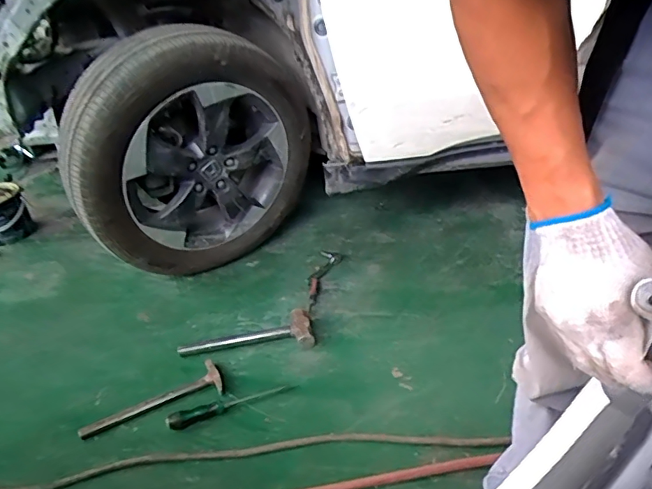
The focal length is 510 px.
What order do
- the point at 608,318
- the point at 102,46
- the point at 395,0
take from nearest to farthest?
1. the point at 608,318
2. the point at 395,0
3. the point at 102,46

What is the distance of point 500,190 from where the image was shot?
5.478 ft

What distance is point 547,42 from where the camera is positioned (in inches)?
15.01

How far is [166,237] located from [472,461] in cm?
86.8

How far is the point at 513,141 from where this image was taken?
16.20 inches

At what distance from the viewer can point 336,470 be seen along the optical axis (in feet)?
3.092

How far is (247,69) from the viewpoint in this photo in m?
1.180

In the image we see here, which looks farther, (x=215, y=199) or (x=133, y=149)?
(x=215, y=199)

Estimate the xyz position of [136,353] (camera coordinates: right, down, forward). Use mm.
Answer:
(-440, 254, 1186)

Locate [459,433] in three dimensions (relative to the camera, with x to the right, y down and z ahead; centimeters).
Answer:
(26.0, 36.8, 99.8)

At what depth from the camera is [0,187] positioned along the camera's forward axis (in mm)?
1474

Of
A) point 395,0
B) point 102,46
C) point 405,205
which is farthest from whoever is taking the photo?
point 405,205

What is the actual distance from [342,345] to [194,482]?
448mm

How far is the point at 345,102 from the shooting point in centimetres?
123.3

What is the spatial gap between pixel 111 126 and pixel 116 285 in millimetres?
542

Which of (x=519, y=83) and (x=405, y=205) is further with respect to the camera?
(x=405, y=205)

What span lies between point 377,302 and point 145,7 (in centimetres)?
91.4

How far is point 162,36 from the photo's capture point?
108.3cm

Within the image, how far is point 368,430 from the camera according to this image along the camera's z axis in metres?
1.014

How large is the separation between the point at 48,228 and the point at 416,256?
1.120m

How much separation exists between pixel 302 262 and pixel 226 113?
47.3 cm

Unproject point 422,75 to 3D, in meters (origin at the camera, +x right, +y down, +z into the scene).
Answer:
(0.228, -0.402, 1.216)
